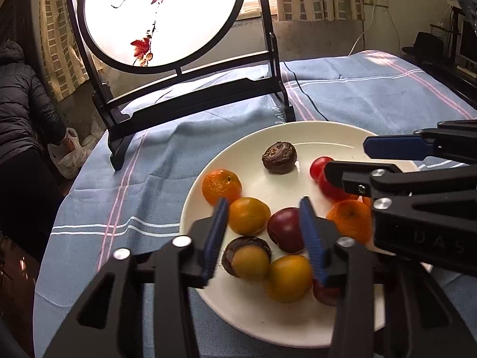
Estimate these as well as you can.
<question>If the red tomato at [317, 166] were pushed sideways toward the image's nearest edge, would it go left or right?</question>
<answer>right</answer>
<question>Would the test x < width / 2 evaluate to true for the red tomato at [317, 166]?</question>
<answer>no</answer>
